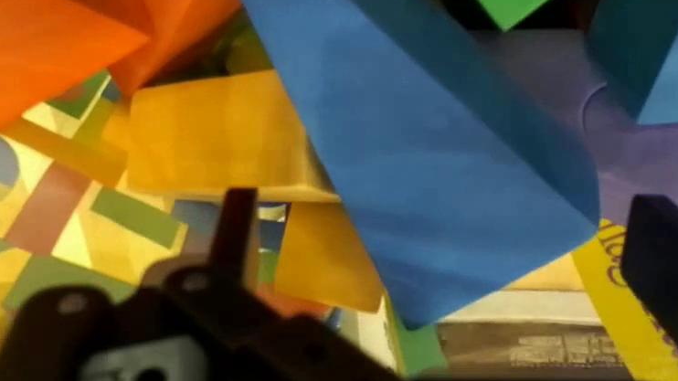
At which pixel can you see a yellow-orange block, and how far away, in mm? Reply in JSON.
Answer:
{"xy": [210, 133], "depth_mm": 208}

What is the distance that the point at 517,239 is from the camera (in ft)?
0.619

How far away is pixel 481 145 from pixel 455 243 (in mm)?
32

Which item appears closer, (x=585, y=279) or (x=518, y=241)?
(x=518, y=241)

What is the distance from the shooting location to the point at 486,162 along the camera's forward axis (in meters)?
0.178

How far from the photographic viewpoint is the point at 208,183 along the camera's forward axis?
0.683 feet

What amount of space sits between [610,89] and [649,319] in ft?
0.257

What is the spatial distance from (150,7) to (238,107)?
4.0 centimetres

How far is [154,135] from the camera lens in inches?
8.64

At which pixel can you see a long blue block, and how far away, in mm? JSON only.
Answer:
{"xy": [375, 78], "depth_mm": 169}

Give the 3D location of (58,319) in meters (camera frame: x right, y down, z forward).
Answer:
(-0.042, 0.019, 0.101)

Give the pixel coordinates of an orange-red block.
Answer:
[19,5]

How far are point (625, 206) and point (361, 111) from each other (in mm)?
94

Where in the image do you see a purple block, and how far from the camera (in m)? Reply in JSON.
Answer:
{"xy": [677, 165], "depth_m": 0.203}

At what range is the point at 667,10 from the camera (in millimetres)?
172

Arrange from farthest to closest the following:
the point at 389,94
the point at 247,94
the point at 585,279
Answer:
the point at 585,279 → the point at 247,94 → the point at 389,94

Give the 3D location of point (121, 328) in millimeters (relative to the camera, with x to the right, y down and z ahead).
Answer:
(-35, 22, 110)

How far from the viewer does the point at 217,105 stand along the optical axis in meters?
0.206

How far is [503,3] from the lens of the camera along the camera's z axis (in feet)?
0.553

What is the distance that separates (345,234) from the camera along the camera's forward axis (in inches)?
8.67

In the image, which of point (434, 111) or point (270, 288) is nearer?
point (434, 111)
